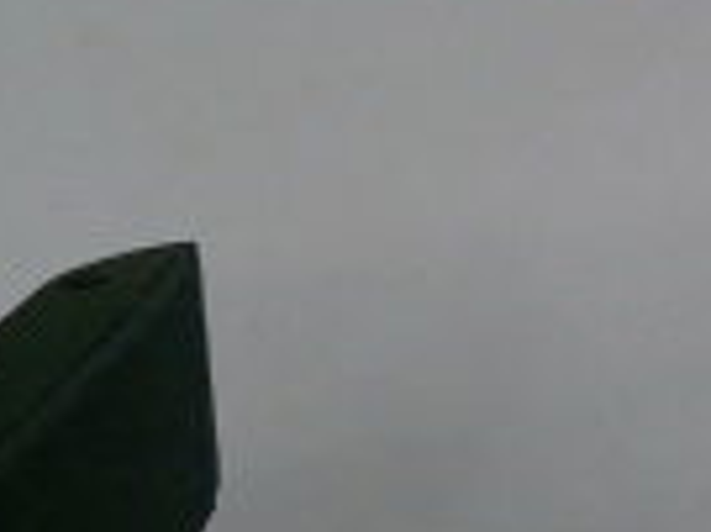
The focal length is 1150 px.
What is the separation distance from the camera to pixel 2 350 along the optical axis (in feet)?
0.29

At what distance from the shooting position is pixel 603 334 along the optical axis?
0.682 feet

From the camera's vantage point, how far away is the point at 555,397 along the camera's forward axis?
0.662ft

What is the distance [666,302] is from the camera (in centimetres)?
21.1

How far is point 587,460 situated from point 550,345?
0.076 feet

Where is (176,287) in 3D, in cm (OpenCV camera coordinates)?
(-1.4, 0.2, 9.9)

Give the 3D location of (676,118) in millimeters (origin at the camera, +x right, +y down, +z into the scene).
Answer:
(67, -31, 233)

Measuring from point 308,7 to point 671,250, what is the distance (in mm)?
91

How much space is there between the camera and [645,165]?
0.23m

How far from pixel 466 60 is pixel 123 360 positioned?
16.3 centimetres

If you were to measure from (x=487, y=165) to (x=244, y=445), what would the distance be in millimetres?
72

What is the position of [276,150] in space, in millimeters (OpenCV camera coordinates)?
(-14, -22, 228)

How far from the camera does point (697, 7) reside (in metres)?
0.25

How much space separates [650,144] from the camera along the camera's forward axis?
0.753 feet

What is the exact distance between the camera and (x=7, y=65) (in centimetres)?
23.7

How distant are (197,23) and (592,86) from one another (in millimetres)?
81

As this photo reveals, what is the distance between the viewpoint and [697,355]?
0.20 meters

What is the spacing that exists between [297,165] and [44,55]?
54 millimetres
